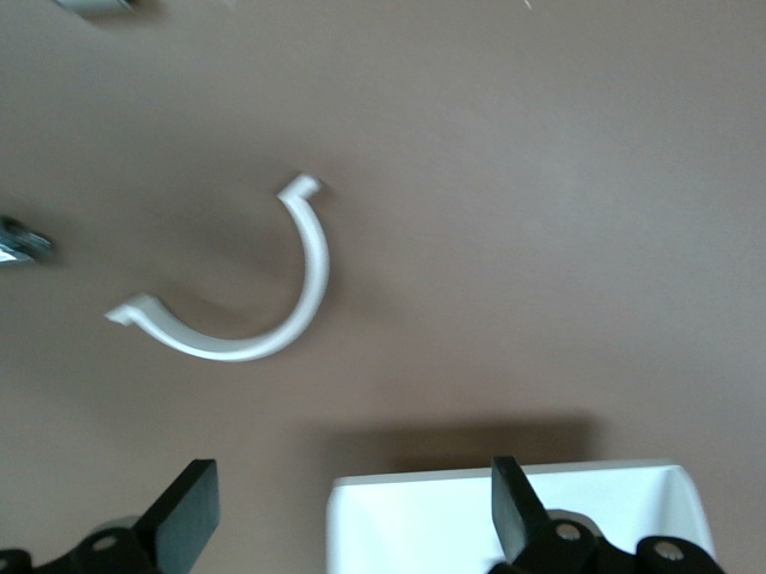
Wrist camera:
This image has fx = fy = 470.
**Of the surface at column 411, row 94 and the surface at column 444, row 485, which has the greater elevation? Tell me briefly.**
The one that's higher is the surface at column 444, row 485.

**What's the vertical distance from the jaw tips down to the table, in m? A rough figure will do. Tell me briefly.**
The fingertips are 0.22 meters off the table.

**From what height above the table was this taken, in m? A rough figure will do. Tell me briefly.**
The lens's height over the table is 0.36 meters.

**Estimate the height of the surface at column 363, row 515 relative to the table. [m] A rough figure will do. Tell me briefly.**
The surface at column 363, row 515 is 0.07 meters above the table.

